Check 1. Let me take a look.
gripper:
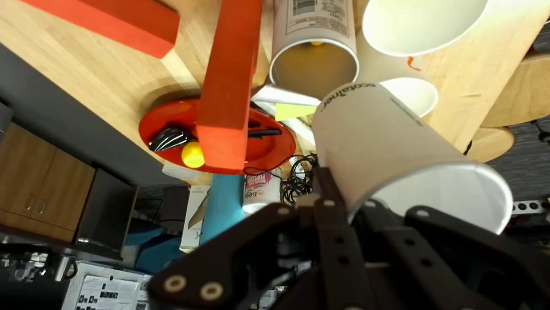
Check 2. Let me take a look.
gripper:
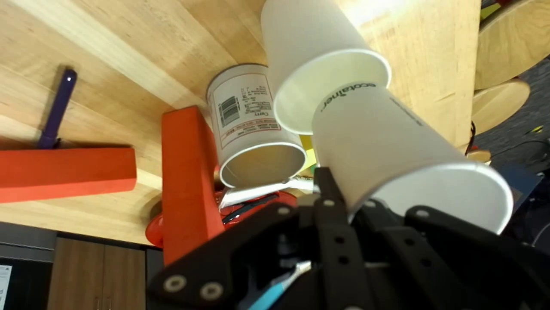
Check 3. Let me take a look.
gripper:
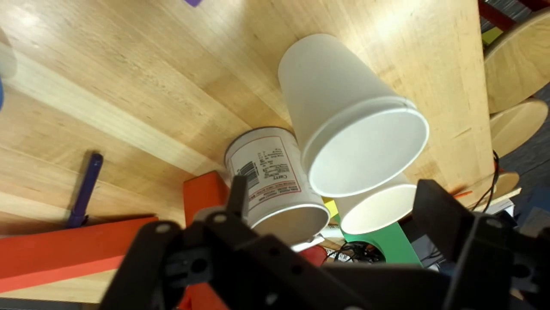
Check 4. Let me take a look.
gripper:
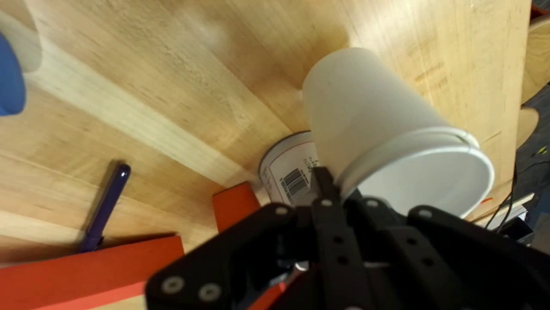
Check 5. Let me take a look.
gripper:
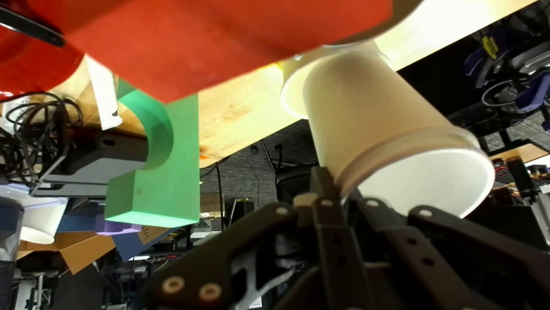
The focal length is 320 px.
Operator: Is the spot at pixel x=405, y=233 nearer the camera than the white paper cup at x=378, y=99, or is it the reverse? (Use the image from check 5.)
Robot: spot at pixel x=405, y=233
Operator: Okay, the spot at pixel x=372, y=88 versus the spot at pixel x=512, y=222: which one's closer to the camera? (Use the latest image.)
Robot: spot at pixel x=372, y=88
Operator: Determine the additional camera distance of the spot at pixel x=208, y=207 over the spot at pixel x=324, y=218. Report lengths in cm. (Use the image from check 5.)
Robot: 445.1
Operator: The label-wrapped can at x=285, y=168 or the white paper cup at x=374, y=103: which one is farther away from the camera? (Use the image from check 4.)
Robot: label-wrapped can
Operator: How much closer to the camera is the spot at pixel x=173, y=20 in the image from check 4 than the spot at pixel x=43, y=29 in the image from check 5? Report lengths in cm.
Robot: 6.5
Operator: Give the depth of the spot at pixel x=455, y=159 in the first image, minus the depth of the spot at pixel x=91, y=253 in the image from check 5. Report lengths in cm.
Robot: -76.1
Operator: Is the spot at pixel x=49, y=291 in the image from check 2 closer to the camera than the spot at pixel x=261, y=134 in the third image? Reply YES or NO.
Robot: NO.
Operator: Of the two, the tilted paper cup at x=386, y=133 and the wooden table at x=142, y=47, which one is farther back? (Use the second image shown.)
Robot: wooden table
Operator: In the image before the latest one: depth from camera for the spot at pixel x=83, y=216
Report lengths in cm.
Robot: 24.9
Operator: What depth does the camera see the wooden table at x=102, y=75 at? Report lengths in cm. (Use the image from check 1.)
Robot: 42.3
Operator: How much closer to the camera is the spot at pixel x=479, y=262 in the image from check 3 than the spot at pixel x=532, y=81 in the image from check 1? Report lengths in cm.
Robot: 79.6
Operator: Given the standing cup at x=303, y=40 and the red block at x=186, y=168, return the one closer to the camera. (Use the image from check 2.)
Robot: standing cup
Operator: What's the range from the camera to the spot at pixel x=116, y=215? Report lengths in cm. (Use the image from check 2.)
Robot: 46.4
